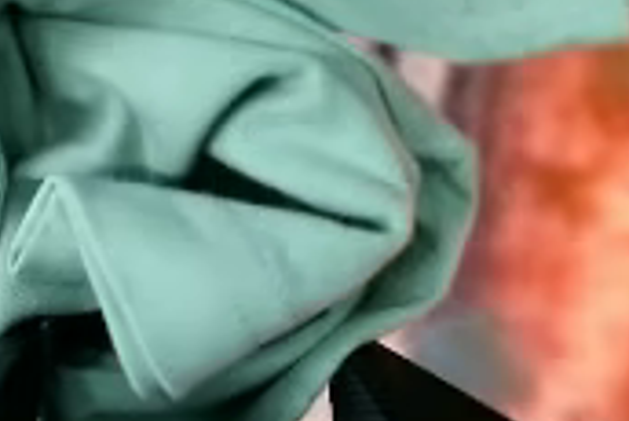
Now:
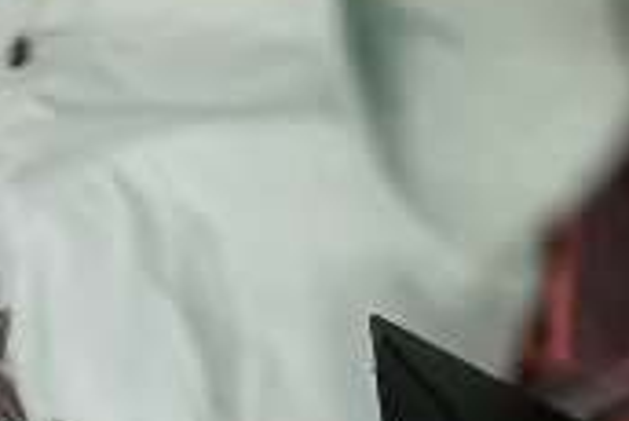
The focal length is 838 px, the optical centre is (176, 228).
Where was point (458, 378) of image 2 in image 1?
on the gripper
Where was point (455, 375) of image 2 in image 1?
on the gripper
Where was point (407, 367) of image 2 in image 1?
on the gripper
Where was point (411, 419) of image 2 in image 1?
on the gripper
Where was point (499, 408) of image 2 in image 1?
on the gripper
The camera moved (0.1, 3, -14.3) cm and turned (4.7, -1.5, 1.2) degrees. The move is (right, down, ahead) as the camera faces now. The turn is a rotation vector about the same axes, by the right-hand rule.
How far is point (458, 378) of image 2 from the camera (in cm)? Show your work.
In image 1: it moves with the camera, so can't triangulate
Estimated depth ~ 13.6 cm
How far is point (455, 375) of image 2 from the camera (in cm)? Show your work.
In image 1: it moves with the camera, so can't triangulate
Estimated depth ~ 13.7 cm
